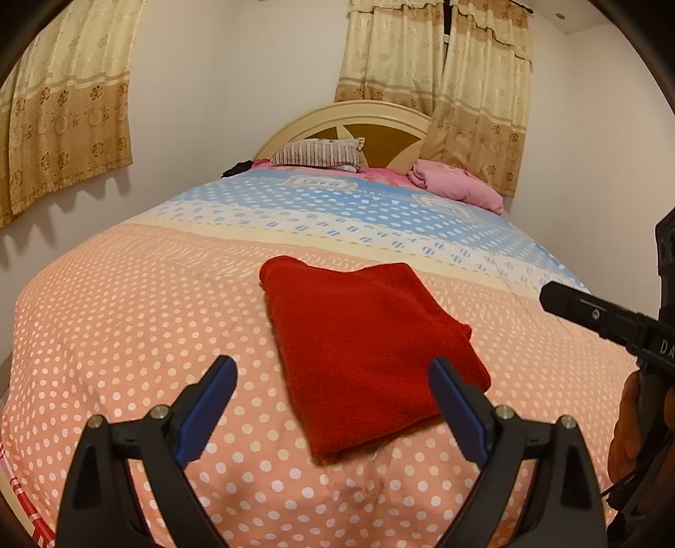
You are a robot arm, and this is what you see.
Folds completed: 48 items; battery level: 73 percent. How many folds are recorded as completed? 48 items
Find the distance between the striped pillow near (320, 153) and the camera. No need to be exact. roughly 1.5 m
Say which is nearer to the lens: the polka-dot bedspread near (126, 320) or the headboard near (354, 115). the polka-dot bedspread
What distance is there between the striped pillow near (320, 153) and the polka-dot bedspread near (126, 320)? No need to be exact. roughly 1.5 m
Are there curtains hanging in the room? Yes, there are curtains hanging in the room.
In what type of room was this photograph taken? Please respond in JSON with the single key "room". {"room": "bedroom"}
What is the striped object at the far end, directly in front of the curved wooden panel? A striped pillow
